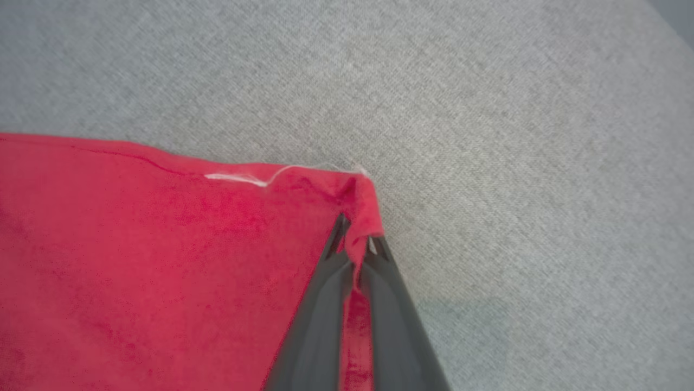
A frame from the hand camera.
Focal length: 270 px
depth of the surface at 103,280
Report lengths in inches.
Roughly 4.6 in.

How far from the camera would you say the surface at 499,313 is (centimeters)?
Looks like 12.9 cm.

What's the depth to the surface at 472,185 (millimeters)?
The surface at 472,185 sits about 129 mm away.

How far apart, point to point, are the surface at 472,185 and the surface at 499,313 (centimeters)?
It comes to 6.4 cm.

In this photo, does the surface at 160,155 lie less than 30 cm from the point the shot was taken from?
Yes

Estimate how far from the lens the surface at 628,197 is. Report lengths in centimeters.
It's 13.5 cm away.

